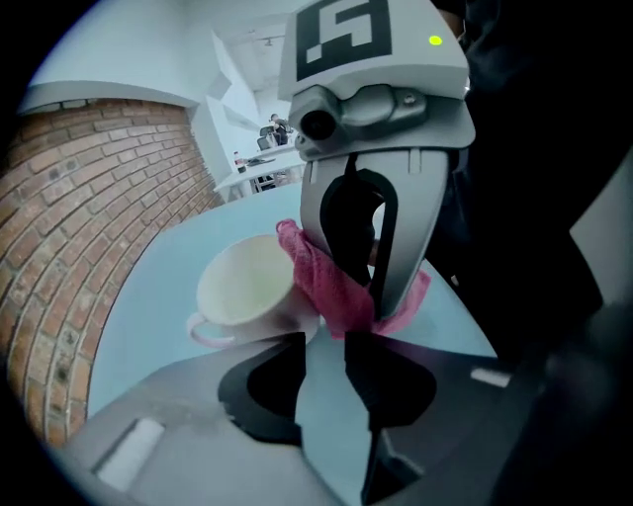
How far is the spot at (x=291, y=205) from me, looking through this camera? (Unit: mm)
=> Roughly 367 millimetres.
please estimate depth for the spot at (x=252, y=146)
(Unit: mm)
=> Roughly 2302 millimetres.
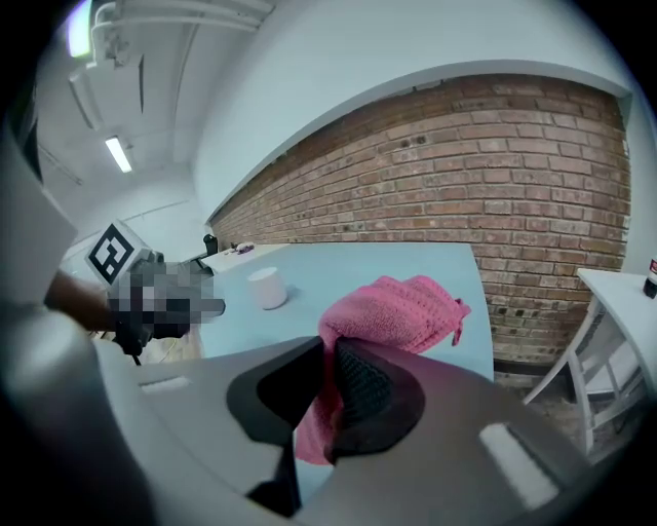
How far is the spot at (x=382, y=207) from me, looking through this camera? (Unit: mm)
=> Roughly 693 millimetres.
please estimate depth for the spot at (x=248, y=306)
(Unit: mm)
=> Roughly 417 millimetres.
